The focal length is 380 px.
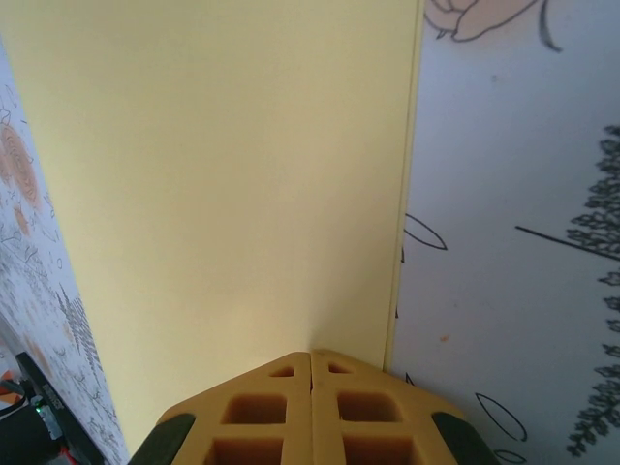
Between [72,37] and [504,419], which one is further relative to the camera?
[72,37]

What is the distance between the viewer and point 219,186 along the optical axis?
93 mm

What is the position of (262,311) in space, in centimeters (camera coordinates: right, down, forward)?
(-1.3, 2.1, 9.9)

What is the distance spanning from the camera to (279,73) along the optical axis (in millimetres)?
71

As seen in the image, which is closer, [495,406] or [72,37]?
[495,406]

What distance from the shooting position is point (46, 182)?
176 mm

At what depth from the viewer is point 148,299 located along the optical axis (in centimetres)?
14.2

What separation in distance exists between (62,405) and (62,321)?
0.643ft

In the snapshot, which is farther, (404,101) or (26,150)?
(26,150)

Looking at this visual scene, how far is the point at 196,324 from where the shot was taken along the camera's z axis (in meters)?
0.12

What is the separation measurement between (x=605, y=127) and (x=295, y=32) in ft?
0.16

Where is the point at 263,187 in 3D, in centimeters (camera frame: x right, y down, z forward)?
(-1.0, -1.0, 8.3)

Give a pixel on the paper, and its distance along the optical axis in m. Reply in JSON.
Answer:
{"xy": [223, 174], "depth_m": 0.091}

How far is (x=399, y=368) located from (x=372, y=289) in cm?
1.8

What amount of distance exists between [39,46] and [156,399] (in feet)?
0.48

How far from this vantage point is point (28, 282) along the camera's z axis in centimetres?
29.4

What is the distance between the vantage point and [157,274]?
13.1 centimetres

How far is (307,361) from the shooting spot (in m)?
0.08
